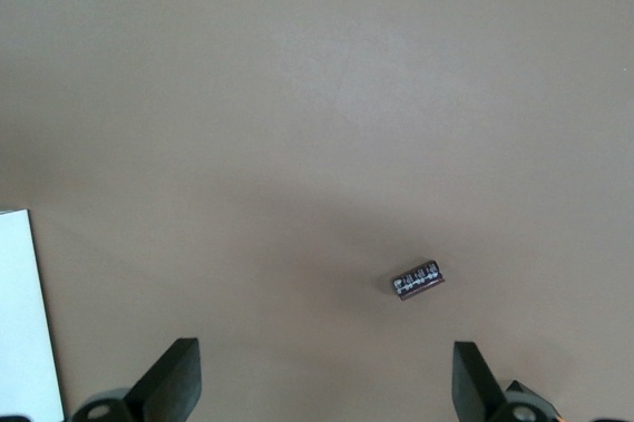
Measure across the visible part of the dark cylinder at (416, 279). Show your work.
Physical size ≈ 6.4 cm
Opposite edges: (395, 291), (439, 268)
Size in the image = √((439 − 395)² + (291 − 268)²) = 50 px
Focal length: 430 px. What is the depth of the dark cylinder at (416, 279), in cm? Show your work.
Depth = focal length × physical size ÷ size in the image = 430 × 6.4 ÷ 50 = 55.0 cm
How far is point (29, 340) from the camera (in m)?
0.545
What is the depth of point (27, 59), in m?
0.534
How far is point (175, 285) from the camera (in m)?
0.574
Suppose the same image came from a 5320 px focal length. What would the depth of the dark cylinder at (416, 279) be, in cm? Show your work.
Depth = focal length × physical size ÷ size in the image = 5320 × 6.4 ÷ 50 = 681.0 cm
